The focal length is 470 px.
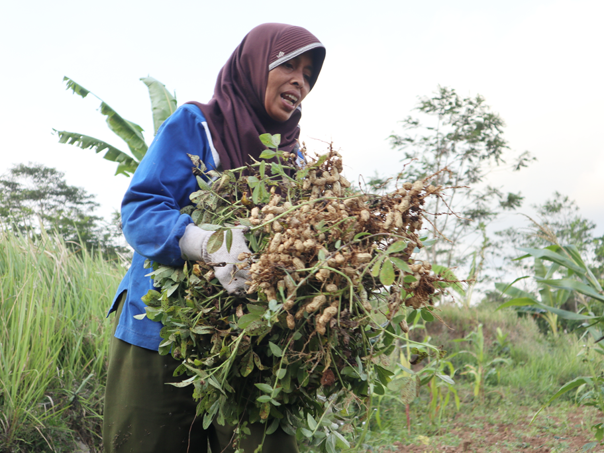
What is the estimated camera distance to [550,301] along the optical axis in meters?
2.92

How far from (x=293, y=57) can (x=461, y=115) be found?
28.5 ft

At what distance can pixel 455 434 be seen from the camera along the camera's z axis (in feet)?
10.9

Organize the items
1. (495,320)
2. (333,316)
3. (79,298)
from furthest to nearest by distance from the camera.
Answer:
1. (495,320)
2. (79,298)
3. (333,316)

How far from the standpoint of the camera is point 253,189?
4.53 ft

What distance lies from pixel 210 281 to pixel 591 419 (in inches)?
145

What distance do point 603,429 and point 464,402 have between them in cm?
203

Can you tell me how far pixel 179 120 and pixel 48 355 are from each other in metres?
1.91

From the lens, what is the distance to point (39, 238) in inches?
154

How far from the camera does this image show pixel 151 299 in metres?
1.33

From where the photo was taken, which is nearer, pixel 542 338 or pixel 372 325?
pixel 372 325

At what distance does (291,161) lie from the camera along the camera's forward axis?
1520mm

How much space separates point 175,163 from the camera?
57.4 inches

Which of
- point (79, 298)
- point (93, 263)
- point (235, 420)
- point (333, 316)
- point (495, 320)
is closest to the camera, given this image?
point (333, 316)

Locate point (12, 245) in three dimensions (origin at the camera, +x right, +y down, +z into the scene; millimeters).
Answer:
(-1998, 130, 3292)

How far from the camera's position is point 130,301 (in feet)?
5.05

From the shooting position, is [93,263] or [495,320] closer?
[93,263]

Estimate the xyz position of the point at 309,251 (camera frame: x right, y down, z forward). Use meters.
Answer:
(0.02, 0.06, 1.05)

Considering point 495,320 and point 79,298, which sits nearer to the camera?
point 79,298

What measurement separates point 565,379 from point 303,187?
5.04 m

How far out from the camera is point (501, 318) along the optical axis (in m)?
7.05

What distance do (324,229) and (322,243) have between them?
0.03 m

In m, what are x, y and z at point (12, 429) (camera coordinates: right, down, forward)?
(-1.42, 0.99, 2.33)
